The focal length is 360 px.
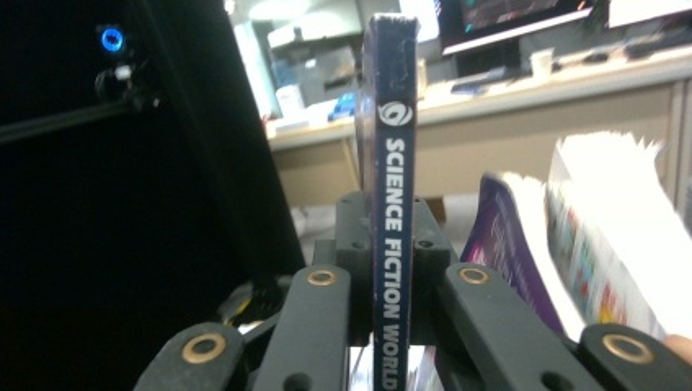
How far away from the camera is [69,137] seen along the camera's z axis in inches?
42.25

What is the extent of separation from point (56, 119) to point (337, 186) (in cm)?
111.1

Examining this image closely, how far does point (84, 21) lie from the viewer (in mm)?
1110

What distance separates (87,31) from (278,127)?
888mm

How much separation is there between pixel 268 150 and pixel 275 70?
4.179m

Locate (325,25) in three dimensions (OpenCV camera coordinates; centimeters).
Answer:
(-27.6, -233.8, 482.4)

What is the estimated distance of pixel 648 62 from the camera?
1126 mm

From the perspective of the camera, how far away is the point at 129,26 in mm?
1205

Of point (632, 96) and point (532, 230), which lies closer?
point (532, 230)

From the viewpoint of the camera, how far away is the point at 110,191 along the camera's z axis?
46.59 inches

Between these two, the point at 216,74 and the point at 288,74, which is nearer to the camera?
the point at 216,74

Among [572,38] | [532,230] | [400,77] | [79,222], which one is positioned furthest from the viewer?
[572,38]

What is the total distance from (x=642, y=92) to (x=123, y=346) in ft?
6.389

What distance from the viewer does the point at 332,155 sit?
1697 mm

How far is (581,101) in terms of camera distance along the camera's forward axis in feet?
4.011

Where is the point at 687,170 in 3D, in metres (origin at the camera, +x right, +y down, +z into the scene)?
(1.167, -0.089, 1.204)

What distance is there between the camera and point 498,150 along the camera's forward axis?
4.605ft

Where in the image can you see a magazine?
(394, 196)
